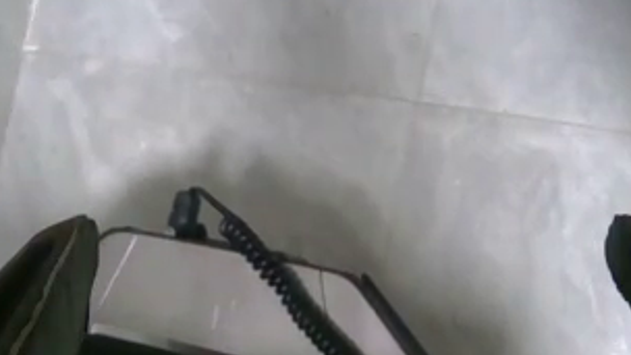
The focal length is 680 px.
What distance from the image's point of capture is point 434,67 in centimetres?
81.1

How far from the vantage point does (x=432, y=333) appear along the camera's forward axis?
74.4cm

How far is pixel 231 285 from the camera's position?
0.554 metres

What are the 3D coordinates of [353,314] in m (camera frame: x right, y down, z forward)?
(0.030, 0.107, 0.521)

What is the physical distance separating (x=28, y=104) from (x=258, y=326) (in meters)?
0.575

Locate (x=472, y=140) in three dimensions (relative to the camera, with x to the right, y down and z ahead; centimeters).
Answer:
(17.7, -4.1, 77.9)

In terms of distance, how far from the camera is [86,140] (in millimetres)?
908

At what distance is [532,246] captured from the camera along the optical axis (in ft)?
2.420

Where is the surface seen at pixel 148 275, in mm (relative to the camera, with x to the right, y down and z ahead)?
(-144, 85, 577)

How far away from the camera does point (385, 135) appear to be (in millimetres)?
807

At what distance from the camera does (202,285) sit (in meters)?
0.561

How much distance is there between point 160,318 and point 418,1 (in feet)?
1.623

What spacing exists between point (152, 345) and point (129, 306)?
0.132 ft

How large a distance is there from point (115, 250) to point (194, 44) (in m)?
0.387

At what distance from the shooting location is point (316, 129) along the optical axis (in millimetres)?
830

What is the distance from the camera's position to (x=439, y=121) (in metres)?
0.794

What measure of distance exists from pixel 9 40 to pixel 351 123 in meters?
0.484

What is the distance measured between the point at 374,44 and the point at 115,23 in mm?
357
